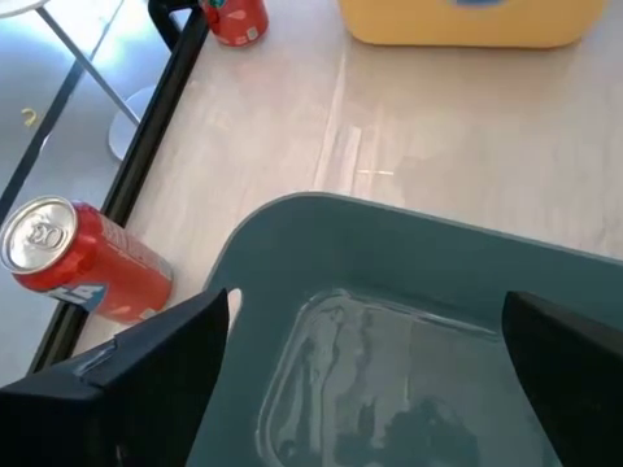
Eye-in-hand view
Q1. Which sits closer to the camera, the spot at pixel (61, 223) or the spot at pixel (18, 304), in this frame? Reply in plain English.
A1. Pretty sure it's the spot at pixel (61, 223).

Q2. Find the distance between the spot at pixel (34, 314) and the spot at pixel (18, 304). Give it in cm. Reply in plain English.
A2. It comes to 9.0 cm.

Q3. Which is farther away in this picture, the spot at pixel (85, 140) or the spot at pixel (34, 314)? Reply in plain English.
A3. That would be the spot at pixel (85, 140).

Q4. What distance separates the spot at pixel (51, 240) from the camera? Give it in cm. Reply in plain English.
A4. It's roughly 26.4 cm from the lens.

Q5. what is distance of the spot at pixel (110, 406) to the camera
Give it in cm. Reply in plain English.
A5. Its depth is about 6.1 cm.

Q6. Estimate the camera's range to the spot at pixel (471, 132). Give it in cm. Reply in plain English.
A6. Around 38.4 cm.

